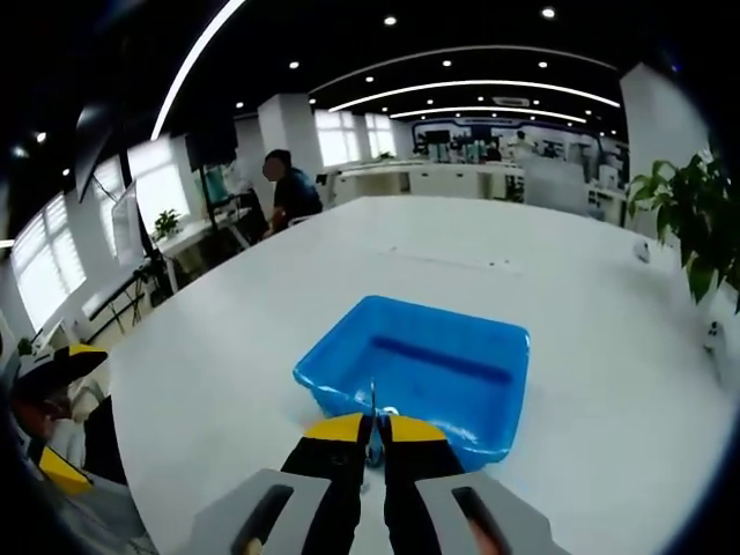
In camera coordinates, the surface at [172, 365] has a depth of 273 millimeters.
Comparing how far the surface at [235, 279] and the surface at [481, 482] are from the camera, the farther is the surface at [235, 279].
The surface at [448, 267] sits 403 millimeters from the camera.
The surface at [448, 330] appears at a camera distance of 223 millimeters.
The surface at [197, 396] has a depth from the camera of 224 millimeters.
The camera is separated from the surface at [376, 361] by 246 millimeters.
As the crow flies, the surface at [235, 279] to the surface at [376, 361] is 432 millimeters.
Going straight from the surface at [481, 482] to the surface at [197, 396] covers 312 millimeters.
